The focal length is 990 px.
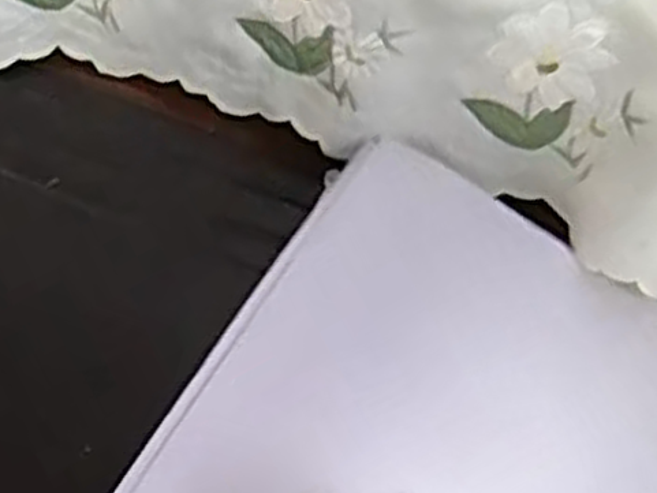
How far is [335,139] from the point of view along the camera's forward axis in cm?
63.0

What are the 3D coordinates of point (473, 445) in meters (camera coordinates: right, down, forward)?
(0.083, 0.116, 0.576)

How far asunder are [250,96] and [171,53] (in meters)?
0.056

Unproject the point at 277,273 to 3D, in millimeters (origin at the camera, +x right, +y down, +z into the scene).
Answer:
(-29, 16, 565)

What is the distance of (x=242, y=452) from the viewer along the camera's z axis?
1.743 feet

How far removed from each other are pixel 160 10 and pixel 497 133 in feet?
0.708

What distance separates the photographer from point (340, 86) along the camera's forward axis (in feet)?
1.999

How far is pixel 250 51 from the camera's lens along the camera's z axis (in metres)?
0.616

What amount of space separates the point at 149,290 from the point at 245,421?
0.386ft

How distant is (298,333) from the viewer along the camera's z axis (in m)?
0.561

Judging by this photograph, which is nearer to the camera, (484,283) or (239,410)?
(239,410)

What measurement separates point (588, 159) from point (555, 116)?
31 millimetres

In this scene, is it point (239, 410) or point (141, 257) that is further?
point (141, 257)

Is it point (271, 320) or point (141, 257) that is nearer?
point (271, 320)

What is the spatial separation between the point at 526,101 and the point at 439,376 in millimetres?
163

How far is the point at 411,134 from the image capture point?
62.3 cm

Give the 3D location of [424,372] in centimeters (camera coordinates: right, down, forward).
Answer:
(5.5, 7.4, 58.2)

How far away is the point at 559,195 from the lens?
622 millimetres

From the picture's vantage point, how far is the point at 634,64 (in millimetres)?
560

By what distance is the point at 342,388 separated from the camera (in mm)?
562

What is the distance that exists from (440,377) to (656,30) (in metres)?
0.213
